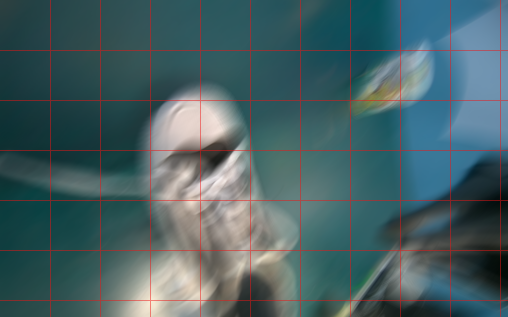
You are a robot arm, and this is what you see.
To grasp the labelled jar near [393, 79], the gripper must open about 8 cm.
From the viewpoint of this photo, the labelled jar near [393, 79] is 31 cm away.
